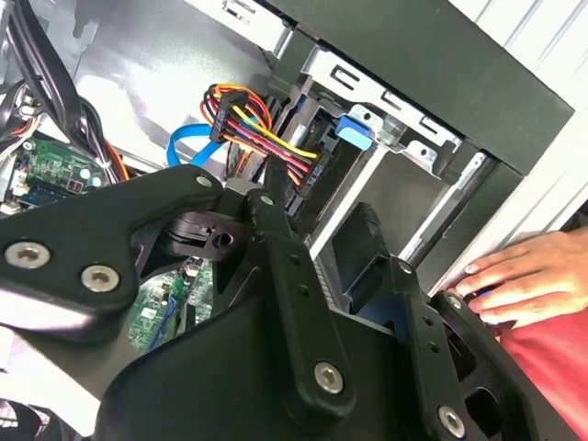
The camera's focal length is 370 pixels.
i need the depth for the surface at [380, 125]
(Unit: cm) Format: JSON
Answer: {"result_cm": 16.8}
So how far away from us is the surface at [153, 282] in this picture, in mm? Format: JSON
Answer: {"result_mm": 354}
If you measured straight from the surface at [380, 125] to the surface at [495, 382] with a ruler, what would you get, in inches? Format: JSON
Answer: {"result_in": 4.5}
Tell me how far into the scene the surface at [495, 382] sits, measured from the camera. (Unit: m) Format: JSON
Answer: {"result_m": 0.098}
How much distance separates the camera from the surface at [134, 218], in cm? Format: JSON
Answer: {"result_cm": 8.4}
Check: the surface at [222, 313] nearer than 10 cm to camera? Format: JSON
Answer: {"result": true}
